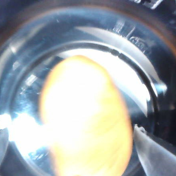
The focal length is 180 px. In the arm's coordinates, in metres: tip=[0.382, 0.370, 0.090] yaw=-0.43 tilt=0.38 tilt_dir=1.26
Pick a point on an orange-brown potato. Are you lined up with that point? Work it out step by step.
Orange-brown potato: pixel (84, 120)
Going straight down, the gripper lands at: (75, 130)
Gap right in the picture ≈ 0.006 m
Gap up in the picture ≈ 0.011 m
Picture right, in the arm's axes = (cos(yaw), sin(yaw)) = (cos(-0.43), sin(-0.43)) = (0.909, -0.417)
Picture up, in the arm's axes = (-sin(yaw), cos(yaw)) = (0.417, 0.909)
Move = gap right × picture right + gap up × picture up = 0.006 × (0.909, -0.417) + 0.011 × (0.417, 0.909) = (0.010, 0.007) m
Goal = tip + move = (0.382, 0.370) + (0.010, 0.007) = (0.392, 0.377) m
Distance to move = √(0.010² + 0.007²) = 0.012 m
Lined up (within 0.02 m)? 0.012 < 0.02, so yes
